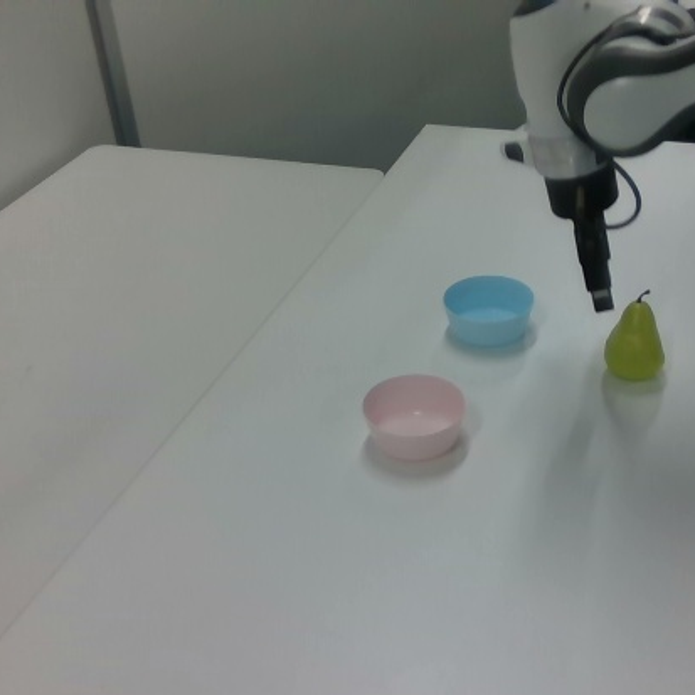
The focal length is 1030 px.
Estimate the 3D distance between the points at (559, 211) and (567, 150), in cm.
8.1
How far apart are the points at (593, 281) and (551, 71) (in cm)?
23.4
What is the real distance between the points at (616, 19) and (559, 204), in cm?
20.4
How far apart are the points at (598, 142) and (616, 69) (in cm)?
6.7
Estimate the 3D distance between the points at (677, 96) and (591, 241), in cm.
22.2
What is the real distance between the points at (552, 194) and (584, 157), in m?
0.064
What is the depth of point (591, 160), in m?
1.061
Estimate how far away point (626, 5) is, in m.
0.977
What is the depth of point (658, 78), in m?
0.892
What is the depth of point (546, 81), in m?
1.012
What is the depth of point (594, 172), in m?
1.091
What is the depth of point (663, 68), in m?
0.888
